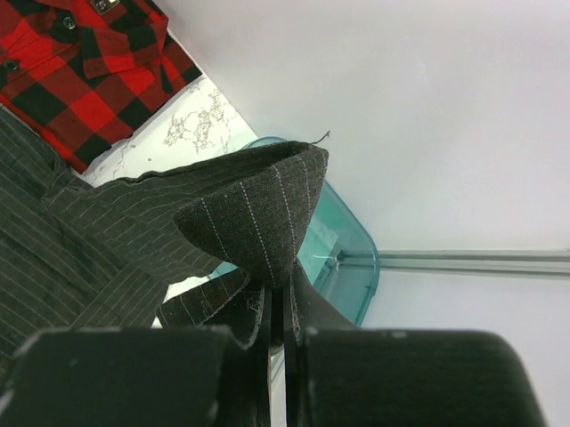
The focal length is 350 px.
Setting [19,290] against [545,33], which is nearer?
[545,33]

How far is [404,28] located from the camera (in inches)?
13.56

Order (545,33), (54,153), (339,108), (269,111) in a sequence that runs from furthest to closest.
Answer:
(269,111), (339,108), (54,153), (545,33)

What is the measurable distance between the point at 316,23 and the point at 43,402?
430mm

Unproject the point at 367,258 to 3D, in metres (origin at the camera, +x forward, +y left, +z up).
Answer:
(0.687, -0.165, -0.087)

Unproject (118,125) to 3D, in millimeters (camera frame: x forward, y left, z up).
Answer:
(438, 209, 112)

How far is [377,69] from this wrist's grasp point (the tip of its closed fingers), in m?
0.326

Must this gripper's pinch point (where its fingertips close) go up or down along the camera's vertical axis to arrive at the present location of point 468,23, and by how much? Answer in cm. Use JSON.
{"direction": "up", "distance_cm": 19.5}

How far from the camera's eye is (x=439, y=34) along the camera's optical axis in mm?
332

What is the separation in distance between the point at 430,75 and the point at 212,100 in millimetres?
331

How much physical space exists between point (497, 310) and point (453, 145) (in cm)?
24.8

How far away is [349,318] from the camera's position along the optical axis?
24.96 inches

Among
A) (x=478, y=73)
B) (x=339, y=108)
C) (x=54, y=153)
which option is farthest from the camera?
(x=339, y=108)

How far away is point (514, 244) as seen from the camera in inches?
19.31

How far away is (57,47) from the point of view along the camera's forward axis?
1.260 ft

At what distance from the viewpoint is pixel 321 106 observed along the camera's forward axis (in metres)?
0.480

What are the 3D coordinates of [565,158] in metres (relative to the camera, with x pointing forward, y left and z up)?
(0.361, -0.296, 0.058)

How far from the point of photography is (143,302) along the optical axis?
45.2 centimetres

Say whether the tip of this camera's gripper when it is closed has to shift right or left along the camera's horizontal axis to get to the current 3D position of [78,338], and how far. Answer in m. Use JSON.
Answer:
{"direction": "left", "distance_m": 0.018}

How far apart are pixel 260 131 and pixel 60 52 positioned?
298 millimetres

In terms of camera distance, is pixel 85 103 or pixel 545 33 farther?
pixel 85 103

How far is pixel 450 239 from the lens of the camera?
0.553m

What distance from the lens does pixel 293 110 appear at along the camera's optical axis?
0.514 metres

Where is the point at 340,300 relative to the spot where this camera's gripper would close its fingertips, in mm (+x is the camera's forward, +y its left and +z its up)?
(524, -112, -146)

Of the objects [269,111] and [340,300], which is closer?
[269,111]

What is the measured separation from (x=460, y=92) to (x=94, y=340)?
16.33 inches

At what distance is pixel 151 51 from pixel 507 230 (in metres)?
0.538
